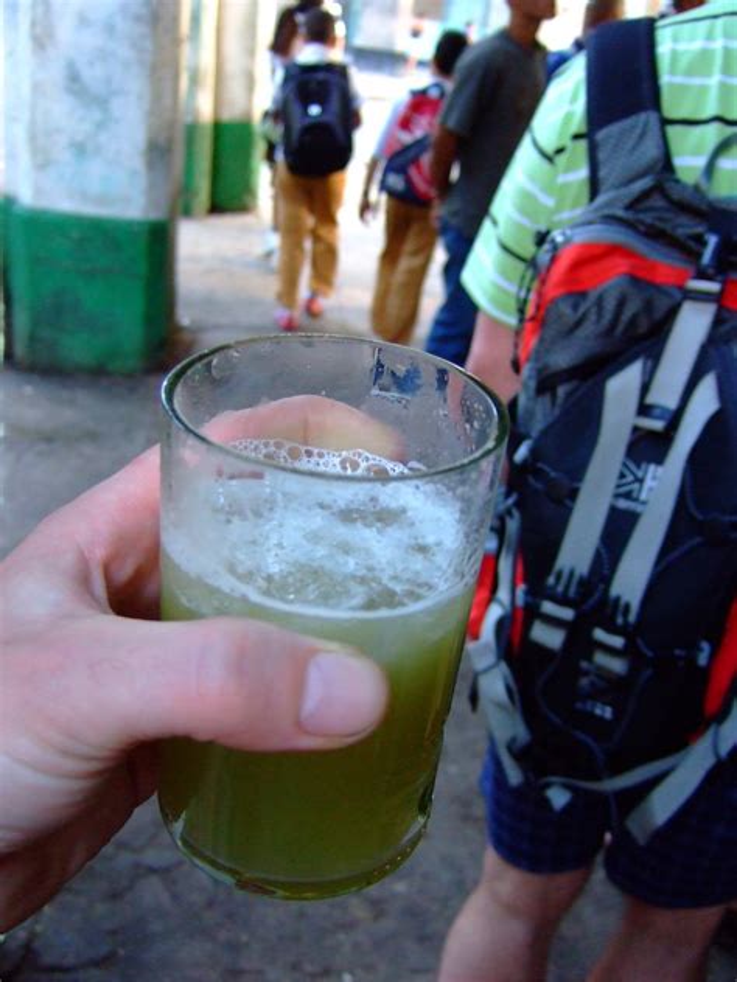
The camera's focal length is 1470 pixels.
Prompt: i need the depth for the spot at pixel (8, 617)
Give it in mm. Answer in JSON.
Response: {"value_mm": 286}

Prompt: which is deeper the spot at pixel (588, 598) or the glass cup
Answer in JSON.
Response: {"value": "spot at pixel (588, 598)"}

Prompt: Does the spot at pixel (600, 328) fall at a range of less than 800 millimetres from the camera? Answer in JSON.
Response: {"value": true}

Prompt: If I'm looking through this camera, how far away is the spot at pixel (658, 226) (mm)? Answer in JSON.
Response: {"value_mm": 378}

